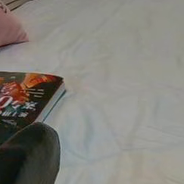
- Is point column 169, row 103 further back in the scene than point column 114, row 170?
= yes
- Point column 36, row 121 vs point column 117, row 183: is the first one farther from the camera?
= yes
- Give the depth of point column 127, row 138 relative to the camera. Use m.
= 0.346
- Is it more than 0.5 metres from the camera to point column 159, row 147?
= no
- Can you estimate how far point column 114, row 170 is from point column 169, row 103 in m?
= 0.141
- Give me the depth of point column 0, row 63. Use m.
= 0.547
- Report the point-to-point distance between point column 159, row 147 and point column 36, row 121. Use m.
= 0.148
